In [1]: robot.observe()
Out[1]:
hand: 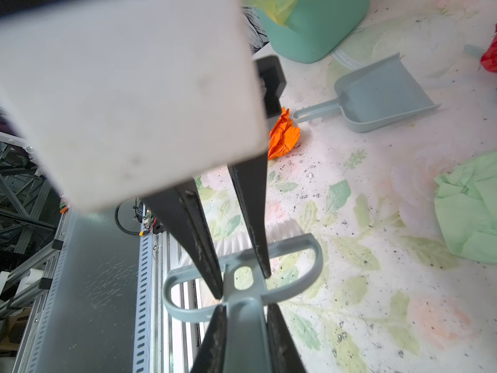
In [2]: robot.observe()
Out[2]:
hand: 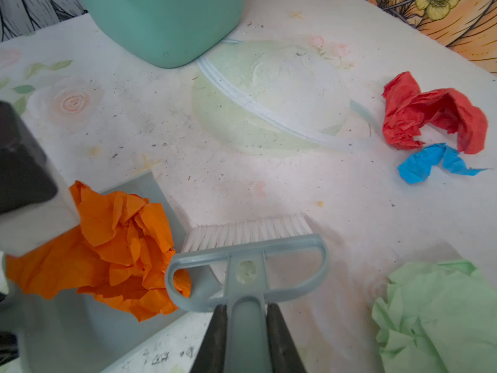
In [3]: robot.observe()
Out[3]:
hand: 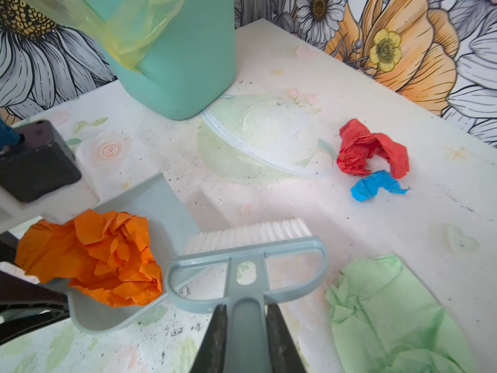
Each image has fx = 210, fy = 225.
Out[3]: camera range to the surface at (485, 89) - 308 mm.
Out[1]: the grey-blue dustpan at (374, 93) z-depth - 352 mm.
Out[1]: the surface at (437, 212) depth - 231 mm.
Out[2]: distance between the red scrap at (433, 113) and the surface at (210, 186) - 229 mm.
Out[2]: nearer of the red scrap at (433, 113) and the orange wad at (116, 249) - The orange wad.
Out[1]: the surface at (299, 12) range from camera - 384 mm.
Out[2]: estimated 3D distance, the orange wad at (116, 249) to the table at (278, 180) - 146 mm.
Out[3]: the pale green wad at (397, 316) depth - 190 mm.
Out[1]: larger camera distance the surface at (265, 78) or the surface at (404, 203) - The surface at (404, 203).
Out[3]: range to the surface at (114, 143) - 352 mm.
